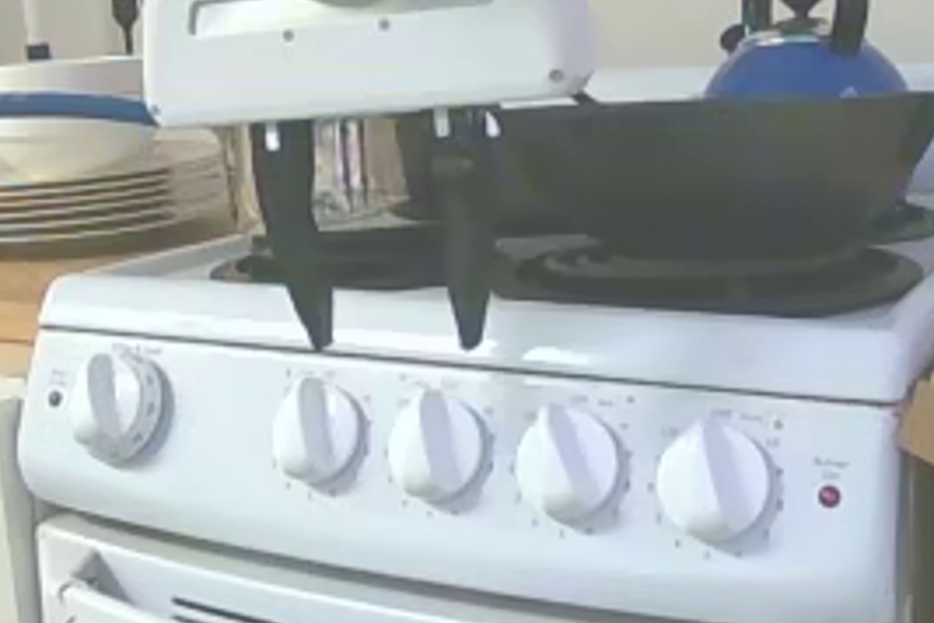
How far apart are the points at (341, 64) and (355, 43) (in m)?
0.01
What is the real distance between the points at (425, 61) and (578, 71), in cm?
6.2
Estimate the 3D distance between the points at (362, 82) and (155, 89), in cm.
10.1
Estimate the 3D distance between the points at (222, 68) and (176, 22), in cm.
3.0
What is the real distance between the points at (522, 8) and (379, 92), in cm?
7.1
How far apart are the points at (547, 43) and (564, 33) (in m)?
0.008
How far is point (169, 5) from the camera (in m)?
0.60
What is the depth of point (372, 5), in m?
0.56
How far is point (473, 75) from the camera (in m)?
0.54
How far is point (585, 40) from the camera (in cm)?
54.5
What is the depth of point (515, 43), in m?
0.54
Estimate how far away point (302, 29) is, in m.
0.57
